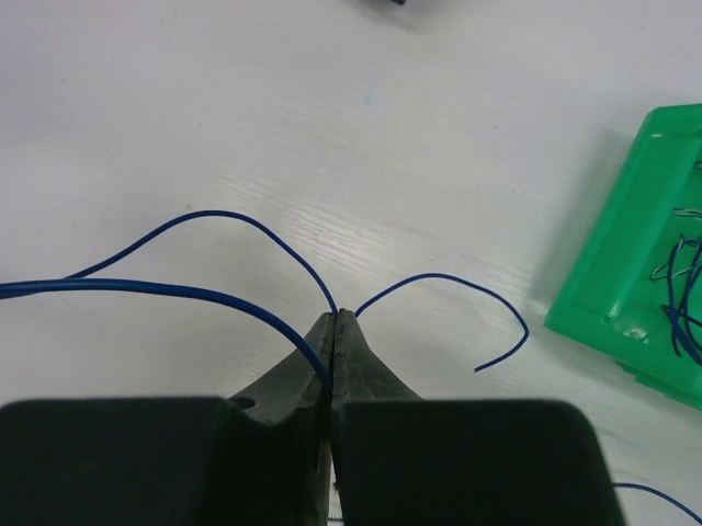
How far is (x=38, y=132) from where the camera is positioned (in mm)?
276

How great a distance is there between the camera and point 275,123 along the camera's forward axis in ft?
0.846

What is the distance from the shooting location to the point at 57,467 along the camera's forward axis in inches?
1.22

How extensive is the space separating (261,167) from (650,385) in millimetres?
228

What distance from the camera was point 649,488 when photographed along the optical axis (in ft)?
0.730

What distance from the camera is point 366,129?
0.252 meters

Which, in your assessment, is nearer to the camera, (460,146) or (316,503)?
(316,503)

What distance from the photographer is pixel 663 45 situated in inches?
9.31

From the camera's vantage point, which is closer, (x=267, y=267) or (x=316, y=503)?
(x=316, y=503)

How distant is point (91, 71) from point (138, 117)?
0.153 feet

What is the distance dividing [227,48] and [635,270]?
25.5 centimetres

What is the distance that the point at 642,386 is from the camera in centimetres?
22.6

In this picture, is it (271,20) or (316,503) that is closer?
(316,503)

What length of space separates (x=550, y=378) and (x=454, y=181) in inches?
4.70

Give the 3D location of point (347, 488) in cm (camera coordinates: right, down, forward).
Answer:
(0.0, 1.6, 3.0)

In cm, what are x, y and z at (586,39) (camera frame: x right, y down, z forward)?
(13.1, -12.7, 24.1)

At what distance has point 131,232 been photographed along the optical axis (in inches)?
10.39
